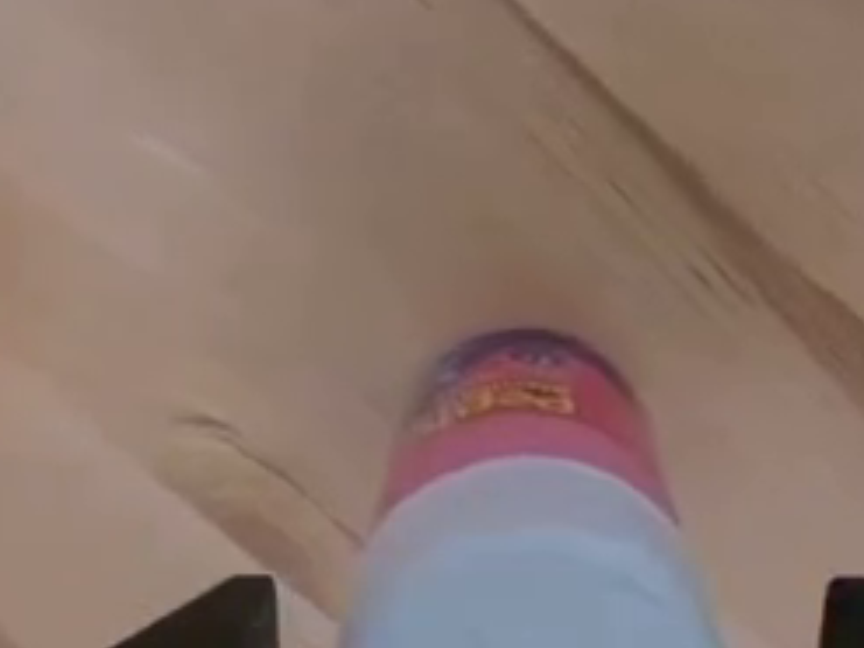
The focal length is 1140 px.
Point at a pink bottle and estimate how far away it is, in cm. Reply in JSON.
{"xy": [522, 628], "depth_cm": 10.3}
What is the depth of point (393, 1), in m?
0.159
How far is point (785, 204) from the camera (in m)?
0.165
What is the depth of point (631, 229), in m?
0.167
